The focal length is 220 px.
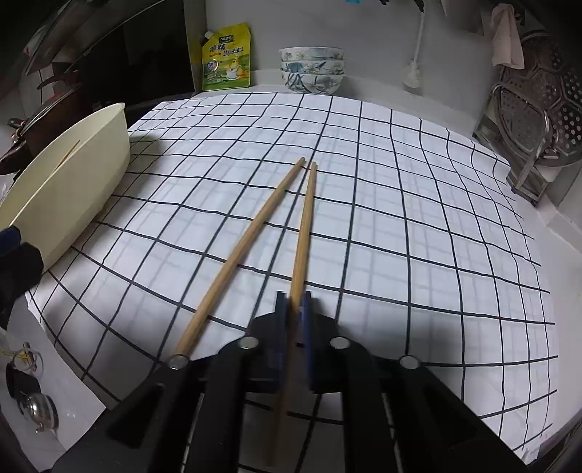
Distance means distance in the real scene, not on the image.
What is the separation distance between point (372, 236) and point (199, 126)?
28.2 centimetres

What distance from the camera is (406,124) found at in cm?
26.2

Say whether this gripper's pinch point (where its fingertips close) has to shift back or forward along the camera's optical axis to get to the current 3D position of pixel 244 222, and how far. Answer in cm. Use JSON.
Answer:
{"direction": "forward", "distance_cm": 3.4}

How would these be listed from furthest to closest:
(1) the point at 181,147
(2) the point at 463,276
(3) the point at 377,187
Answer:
(1) the point at 181,147, (3) the point at 377,187, (2) the point at 463,276

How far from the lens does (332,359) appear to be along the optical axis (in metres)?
0.074

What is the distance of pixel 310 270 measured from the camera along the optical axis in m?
0.141

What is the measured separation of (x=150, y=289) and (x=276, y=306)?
0.090 metres

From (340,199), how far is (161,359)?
0.575 ft

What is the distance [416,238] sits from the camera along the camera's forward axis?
0.158 m

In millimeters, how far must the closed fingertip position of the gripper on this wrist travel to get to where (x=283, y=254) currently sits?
38

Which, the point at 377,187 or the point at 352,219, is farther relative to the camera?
the point at 377,187

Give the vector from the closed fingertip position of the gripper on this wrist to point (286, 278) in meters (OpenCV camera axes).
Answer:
(-0.005, -0.018, 0.009)

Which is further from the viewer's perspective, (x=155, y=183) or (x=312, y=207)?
(x=155, y=183)

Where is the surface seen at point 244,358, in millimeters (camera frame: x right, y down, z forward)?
(-17, 39, 70)

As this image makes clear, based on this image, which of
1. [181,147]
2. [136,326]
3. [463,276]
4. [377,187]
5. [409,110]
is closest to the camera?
[136,326]

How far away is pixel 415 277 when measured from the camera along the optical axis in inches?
5.45

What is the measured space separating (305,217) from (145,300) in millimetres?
129

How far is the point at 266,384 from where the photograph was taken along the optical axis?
0.065m

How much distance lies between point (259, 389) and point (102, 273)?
0.160m

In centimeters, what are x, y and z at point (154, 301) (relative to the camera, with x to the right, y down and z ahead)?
(-9.1, 3.5, 12.3)

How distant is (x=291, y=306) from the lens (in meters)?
0.125

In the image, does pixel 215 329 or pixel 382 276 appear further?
pixel 382 276

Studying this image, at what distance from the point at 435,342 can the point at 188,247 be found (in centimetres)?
17.9

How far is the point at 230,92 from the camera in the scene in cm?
39.3

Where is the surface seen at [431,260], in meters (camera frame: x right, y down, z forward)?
(0.106, 0.010, 0.146)

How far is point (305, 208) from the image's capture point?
0.558ft

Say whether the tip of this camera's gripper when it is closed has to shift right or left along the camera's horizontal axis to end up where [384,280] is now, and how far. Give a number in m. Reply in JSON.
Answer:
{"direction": "right", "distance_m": 0.059}
